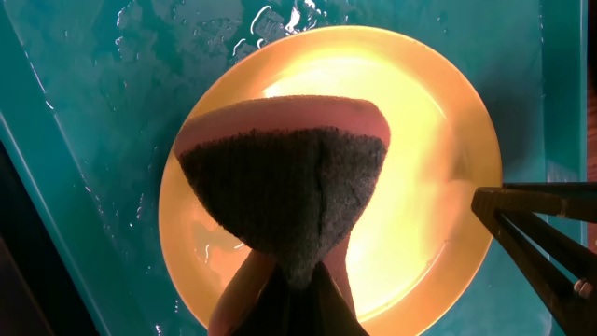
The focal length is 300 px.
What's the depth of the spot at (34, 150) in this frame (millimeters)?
132 millimeters
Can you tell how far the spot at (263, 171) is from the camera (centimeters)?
7.2 centimeters
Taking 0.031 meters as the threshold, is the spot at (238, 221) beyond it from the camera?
yes
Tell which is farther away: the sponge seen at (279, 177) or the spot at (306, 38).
the spot at (306, 38)
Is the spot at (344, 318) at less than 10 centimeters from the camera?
yes
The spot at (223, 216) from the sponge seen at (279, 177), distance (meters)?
0.018 meters
